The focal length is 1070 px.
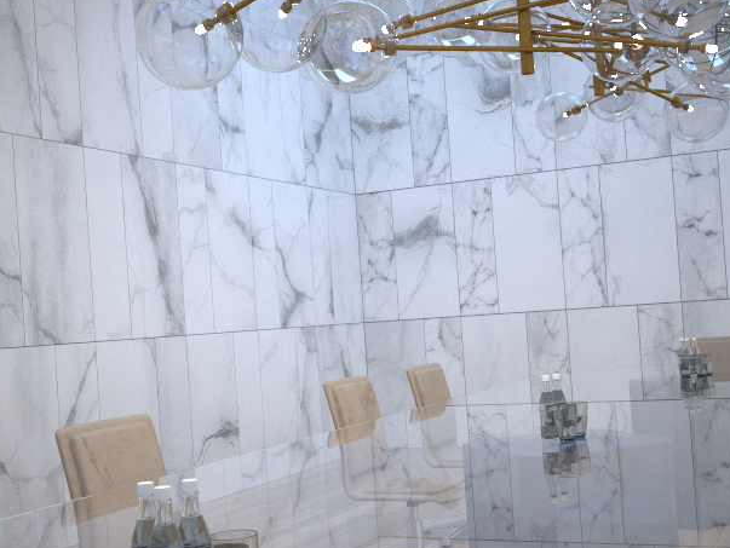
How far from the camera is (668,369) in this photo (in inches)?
267

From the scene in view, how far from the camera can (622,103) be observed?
196 inches

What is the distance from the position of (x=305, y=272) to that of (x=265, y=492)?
21.8ft

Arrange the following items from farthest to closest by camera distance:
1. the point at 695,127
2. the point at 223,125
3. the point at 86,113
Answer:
the point at 223,125 → the point at 86,113 → the point at 695,127

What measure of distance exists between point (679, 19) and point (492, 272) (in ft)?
22.8

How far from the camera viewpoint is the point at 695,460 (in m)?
2.91

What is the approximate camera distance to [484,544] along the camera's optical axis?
2.02 m

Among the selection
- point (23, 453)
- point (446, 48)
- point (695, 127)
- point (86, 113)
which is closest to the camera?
point (446, 48)

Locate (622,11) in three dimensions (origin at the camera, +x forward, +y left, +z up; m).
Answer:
(2.80, -0.67, 0.68)

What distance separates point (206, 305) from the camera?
7.98 metres

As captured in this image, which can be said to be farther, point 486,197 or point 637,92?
point 486,197

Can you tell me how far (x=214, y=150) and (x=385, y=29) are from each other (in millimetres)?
5200

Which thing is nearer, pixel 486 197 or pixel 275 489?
pixel 275 489

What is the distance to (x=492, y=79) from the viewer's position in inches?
390

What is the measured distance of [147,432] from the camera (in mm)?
3733

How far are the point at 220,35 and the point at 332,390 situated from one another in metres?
2.60

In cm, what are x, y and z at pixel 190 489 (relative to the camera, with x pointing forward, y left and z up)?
(162, 26, -33)

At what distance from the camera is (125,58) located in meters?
7.34

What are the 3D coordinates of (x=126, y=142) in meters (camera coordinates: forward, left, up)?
(7.27, 1.61, 0.89)

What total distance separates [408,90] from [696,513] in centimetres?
837

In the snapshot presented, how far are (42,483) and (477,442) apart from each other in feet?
11.6

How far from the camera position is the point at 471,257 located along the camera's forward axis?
32.7ft

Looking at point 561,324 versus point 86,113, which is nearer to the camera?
point 86,113
